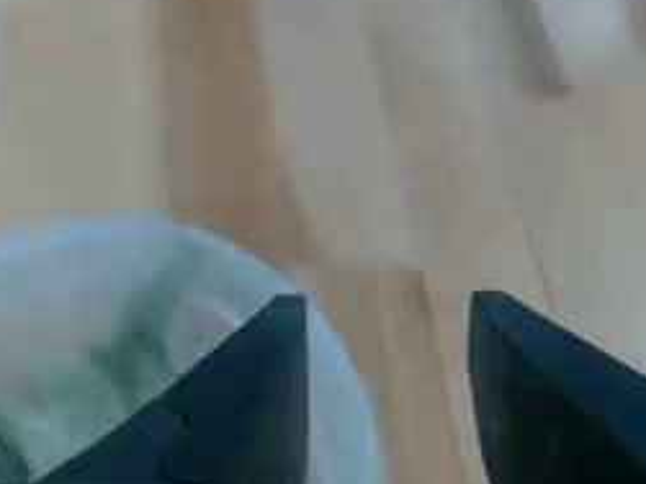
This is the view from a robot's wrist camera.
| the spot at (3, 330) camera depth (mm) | 185 |
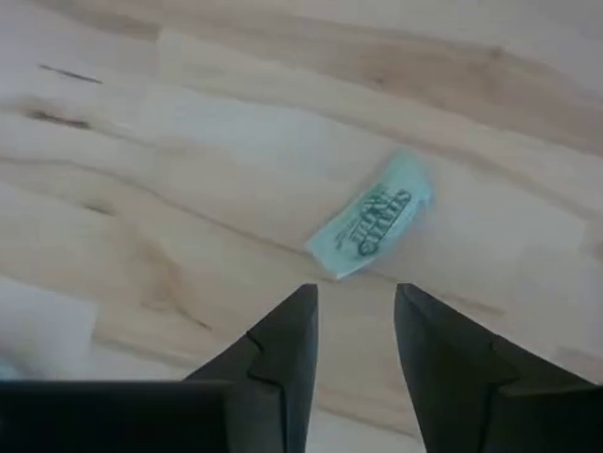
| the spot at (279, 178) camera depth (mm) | 184 |
